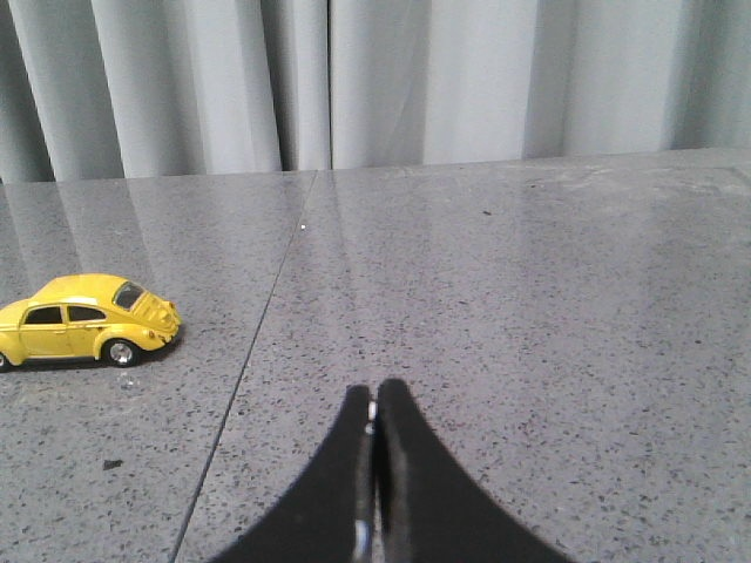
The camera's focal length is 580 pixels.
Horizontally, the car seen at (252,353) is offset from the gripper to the left.
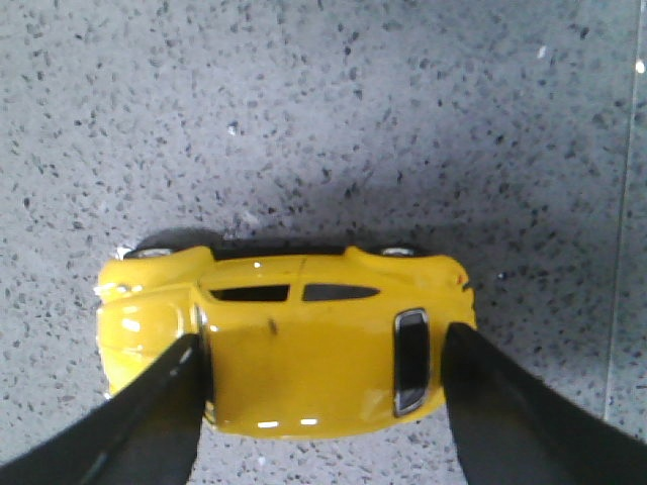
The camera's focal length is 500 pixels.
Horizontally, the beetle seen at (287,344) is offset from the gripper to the left.
